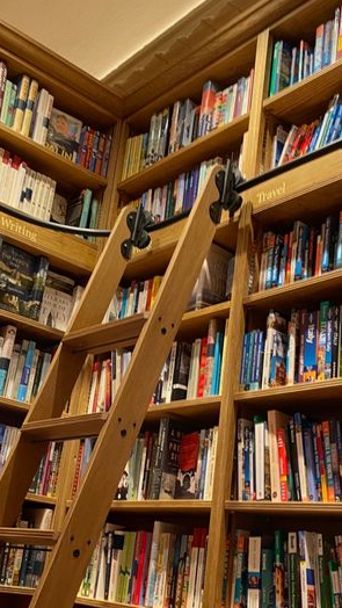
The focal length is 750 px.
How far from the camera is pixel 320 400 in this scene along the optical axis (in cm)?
211

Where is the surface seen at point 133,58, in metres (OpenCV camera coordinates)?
(-0.17, -1.11, 3.47)

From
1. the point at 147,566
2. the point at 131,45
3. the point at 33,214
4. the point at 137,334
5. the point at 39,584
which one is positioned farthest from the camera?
the point at 131,45

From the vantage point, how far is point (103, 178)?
3182 mm

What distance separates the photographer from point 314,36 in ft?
8.58

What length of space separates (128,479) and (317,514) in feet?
2.52

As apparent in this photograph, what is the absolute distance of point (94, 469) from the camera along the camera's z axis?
1544mm

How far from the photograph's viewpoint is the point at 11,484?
71.7 inches

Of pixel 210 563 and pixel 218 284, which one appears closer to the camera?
pixel 210 563

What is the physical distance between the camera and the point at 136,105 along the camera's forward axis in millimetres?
3216

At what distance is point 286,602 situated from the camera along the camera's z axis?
1.86 m

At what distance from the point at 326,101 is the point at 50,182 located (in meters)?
1.17

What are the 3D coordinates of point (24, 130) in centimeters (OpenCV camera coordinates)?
(-57, -68, 295)

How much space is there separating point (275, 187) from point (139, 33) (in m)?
1.43

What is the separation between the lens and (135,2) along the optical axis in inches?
128

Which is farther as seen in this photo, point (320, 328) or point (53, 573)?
point (320, 328)

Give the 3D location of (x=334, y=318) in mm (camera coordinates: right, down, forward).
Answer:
(445, 40, 2057)

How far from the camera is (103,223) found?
3.12 metres

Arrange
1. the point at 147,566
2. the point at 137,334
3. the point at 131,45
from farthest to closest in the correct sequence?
the point at 131,45 → the point at 147,566 → the point at 137,334

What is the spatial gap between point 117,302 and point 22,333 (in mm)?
388

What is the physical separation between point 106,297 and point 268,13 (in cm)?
115

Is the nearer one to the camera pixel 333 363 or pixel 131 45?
pixel 333 363

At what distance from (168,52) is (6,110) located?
0.73 m
